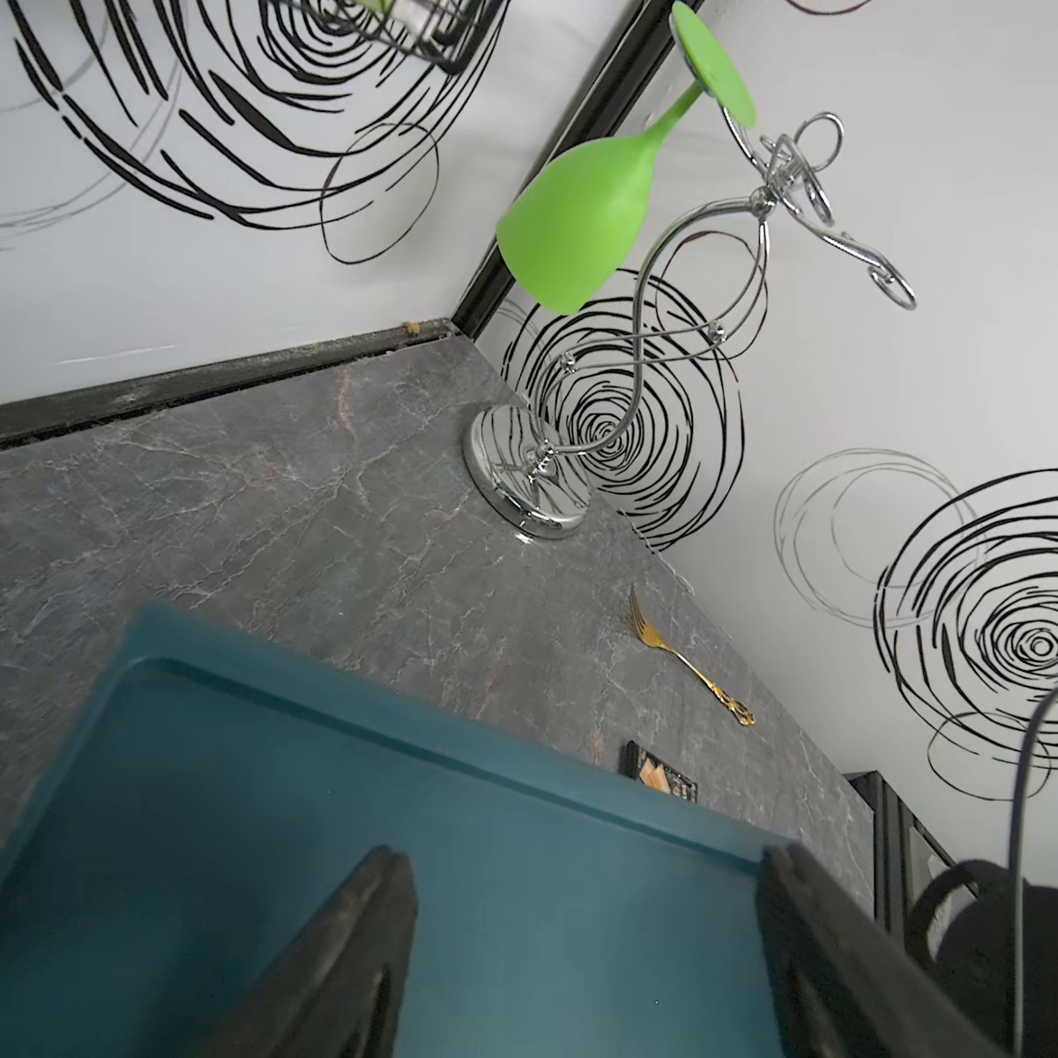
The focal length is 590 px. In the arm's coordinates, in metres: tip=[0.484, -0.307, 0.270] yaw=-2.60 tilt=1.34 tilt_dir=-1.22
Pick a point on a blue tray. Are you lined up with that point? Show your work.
Blue tray: at (599, 901)
Where the gripper would land if lowered vertically: (461, 928)
Error right in the picture ≈ 0.037 m
Error up in the picture ≈ 0.011 m
Picture right, in the arm's axes = (cos(yaw), sin(yaw)) = (cos(-2.60), sin(-2.60)) = (-0.857, -0.516)
Picture up, in the arm's axes = (-sin(yaw), cos(yaw)) = (0.516, -0.857)
Move = error right × picture right + error up × picture up = 0.037 × (-0.857, -0.516) + 0.011 × (0.516, -0.857) = (-0.026, -0.029) m
Goal = tip + move = (0.484, -0.307) + (-0.026, -0.029) = (0.458, -0.336) m
Length of the move = √((-0.026)² + (-0.029)²) = 0.039 m
Lined up (within 0.02 m)? 0.039 ≥ 0.02, so no
